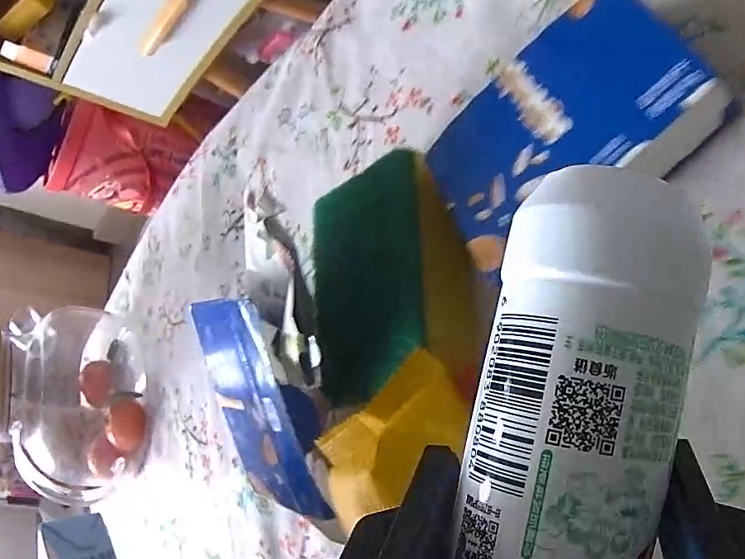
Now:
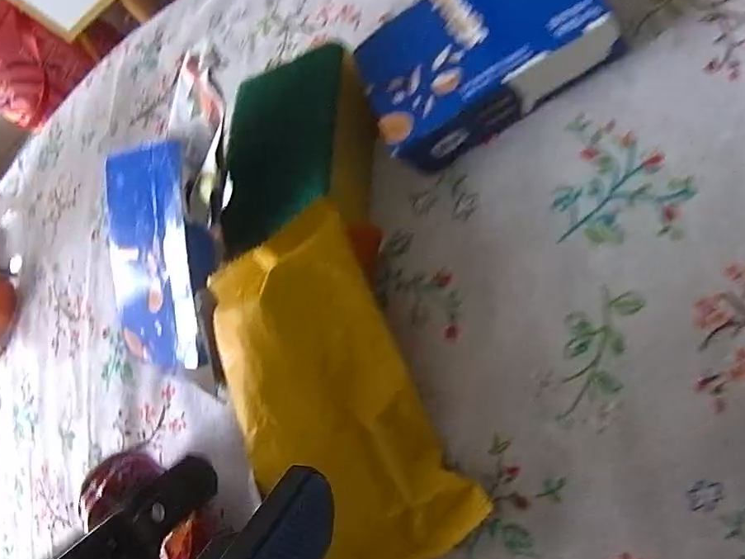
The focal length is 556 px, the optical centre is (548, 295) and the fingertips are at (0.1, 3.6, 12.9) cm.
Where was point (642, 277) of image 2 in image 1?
out of view
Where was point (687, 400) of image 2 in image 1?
out of view
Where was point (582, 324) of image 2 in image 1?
[730, 466]
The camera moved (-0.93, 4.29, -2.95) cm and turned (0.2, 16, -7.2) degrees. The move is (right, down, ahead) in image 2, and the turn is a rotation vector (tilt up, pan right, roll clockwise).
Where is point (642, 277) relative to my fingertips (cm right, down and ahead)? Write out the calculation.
In image 1: out of view, so can't triangulate
Depth by eye ≈ 18.2 cm
Right of the camera = (x − centre x) × depth / focal length = (642 − 548) × 18.2 / 556 = 3.1 cm
Down from the camera = (y − centre y) × depth / focal length = (277 − 295) × 18.2 / 556 = -0.6 cm
From the fingertips = (right, down, depth) − fingertips = (3.1, -0.6, 18.2) − (0.1, 3.6, 12.9) = (3.0, -4.2, 5.3) cm
Is that point where the fingertips would close? no
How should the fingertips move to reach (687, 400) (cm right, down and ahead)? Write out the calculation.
In image 1: out of view, so can't triangulate
Depth by eye ≈ 17.6 cm
Right of the camera ≈ 4.6 cm
Down from the camera ≈ 3.5 cm
From the fingertips = (right, down, depth) − fingertips = (4.6, 3.5, 17.6) − (0.1, 3.6, 12.9) = (4.5, -0.1, 4.7) cm
Is that point where the fingertips would close? no
